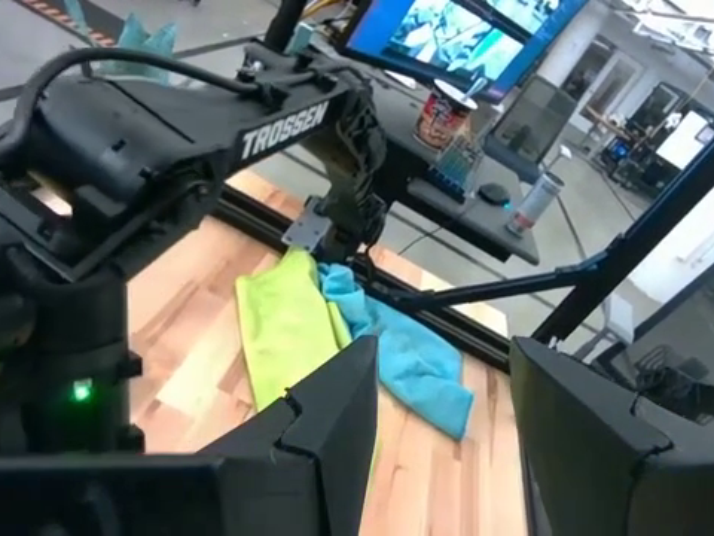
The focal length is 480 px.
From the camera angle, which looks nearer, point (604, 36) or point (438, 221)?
point (438, 221)

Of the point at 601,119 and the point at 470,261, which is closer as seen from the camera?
the point at 470,261

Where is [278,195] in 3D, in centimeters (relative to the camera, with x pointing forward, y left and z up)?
(87.7, 13.7, 12.8)

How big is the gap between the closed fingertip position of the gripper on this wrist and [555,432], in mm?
34

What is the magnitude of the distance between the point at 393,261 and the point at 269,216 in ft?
0.78

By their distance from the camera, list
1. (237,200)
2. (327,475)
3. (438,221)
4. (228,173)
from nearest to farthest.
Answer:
(327,475), (228,173), (237,200), (438,221)

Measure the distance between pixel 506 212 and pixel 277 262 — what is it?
71.9 cm

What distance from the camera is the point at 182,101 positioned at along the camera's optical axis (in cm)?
25.6

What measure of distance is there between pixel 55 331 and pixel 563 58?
191.74 inches

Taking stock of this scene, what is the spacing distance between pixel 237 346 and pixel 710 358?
63.26 inches

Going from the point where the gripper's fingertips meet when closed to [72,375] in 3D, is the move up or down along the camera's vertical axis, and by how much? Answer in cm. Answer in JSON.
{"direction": "down", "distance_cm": 3.0}

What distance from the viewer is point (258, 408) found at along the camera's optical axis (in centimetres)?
52.5

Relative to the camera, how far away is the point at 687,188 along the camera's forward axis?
58.3cm

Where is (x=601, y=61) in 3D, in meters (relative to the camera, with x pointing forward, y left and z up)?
(4.097, -2.178, 1.838)

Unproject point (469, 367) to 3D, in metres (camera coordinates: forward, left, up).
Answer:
(0.761, -0.181, -0.159)

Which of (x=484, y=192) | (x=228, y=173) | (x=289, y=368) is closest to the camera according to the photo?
(x=228, y=173)

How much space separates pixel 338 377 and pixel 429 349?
64.4cm

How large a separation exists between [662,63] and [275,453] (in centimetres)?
499.2

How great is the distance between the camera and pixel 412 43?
100.8cm

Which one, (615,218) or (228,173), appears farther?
(615,218)

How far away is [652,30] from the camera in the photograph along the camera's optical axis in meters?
3.87

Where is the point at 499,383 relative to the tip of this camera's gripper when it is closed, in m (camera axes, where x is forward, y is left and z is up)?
(0.656, -0.211, -0.167)

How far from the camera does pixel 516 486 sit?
60.9 centimetres

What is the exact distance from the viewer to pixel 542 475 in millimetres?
84

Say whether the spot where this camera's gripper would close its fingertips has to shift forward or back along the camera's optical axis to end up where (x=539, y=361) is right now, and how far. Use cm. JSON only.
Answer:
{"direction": "back", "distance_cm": 2.1}

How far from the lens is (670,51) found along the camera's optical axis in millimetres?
3855

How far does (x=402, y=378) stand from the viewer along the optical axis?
2.117ft
